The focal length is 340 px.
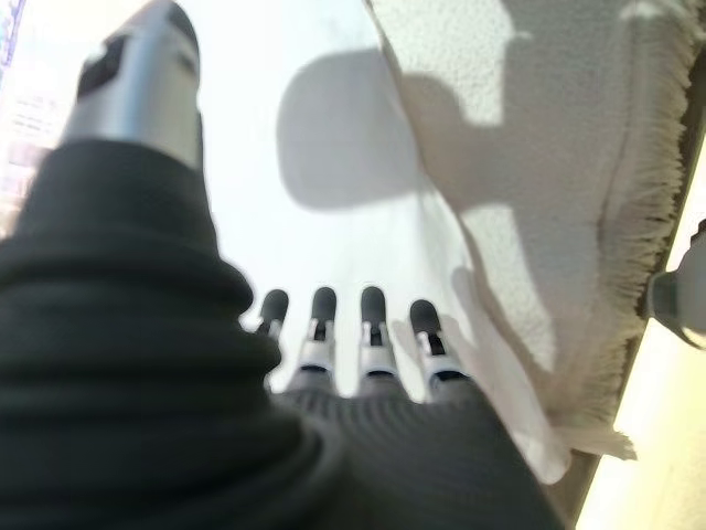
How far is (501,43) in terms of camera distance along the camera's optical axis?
1.023ft

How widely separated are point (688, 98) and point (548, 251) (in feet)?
0.547

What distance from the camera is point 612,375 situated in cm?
32.0

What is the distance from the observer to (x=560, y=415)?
1.037 feet

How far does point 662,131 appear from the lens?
290 mm

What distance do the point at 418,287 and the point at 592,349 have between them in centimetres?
17.8

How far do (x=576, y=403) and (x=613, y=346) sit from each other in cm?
6.2

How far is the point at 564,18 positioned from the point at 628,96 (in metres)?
0.087

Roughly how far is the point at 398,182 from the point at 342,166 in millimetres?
56

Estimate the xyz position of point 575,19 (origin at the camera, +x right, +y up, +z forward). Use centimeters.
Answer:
(21.2, 19.0, 30.1)

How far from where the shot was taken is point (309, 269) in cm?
32.0

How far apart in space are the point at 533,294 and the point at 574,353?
0.069 m

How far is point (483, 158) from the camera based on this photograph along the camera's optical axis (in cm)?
30.2

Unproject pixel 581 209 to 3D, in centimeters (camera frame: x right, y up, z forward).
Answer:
(21.7, 2.6, 29.8)

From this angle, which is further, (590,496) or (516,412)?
(590,496)

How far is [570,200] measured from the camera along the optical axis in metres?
0.296

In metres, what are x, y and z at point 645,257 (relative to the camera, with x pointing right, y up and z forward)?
(0.273, -0.015, 0.299)

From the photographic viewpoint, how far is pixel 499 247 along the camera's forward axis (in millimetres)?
294

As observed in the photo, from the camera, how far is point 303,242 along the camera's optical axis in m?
0.327
